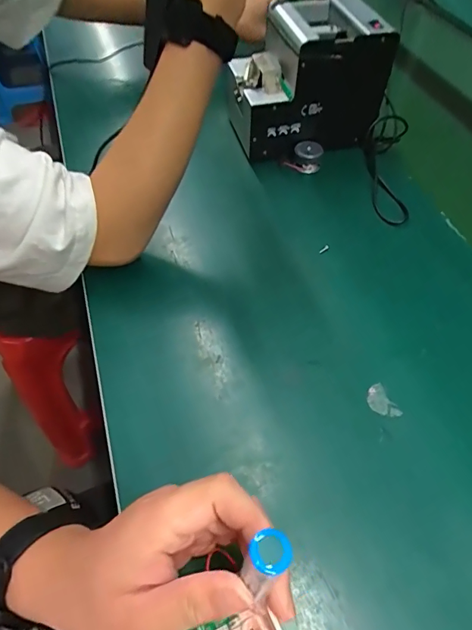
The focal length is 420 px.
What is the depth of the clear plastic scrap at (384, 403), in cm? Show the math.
Edges: (371, 385), (395, 417)
Actual span ≈ 3.6 cm
Span in the image = √((395 - 371)² + (417 - 385)²) = 40 px
Depth = focal length × actual span / span in the image = 420 × 3.6 / 40 = 37.8 cm
